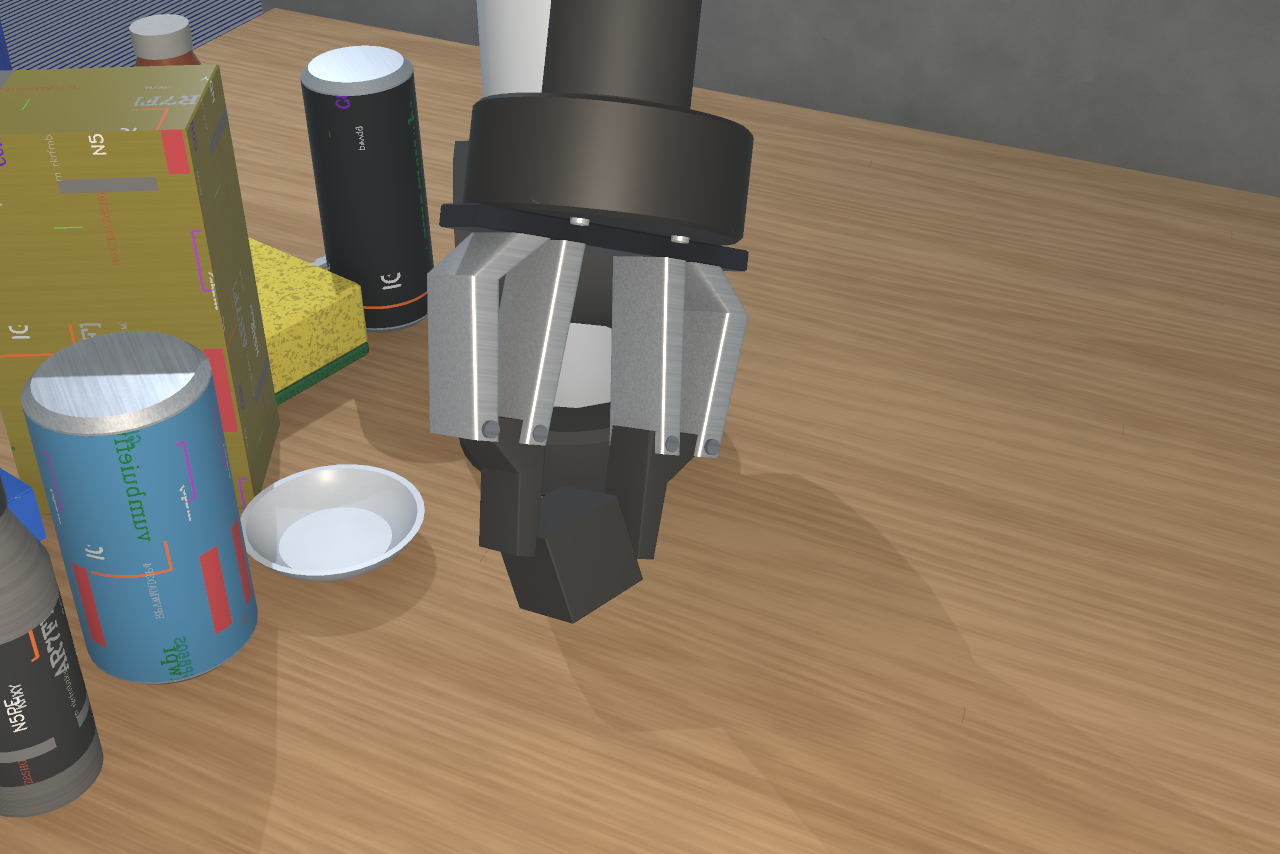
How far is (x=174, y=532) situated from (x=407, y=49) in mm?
641

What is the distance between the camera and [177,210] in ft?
2.22

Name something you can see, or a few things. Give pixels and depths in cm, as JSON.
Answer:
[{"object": "box", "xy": [129, 239], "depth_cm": 68.3}]

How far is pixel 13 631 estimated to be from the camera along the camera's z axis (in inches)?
22.39

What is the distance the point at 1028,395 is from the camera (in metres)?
0.81

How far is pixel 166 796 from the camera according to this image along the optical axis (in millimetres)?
616

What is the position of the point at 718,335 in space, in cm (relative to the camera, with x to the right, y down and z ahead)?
(2.2, -2.5, 48.6)

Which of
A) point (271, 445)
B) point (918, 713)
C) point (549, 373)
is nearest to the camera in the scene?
point (549, 373)

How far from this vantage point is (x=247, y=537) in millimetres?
714

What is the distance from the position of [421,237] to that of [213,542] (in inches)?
10.34

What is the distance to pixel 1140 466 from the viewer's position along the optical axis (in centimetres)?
76.6

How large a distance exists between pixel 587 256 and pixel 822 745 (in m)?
0.22

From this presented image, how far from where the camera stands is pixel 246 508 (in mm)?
730

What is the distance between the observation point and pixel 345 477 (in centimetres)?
75.2

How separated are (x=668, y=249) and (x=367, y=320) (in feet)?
1.39

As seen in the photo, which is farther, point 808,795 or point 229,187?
point 229,187

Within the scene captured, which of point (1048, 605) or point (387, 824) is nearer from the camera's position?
point (387, 824)

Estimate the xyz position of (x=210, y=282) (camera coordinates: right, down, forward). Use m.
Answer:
(-0.171, -0.057, 0.694)
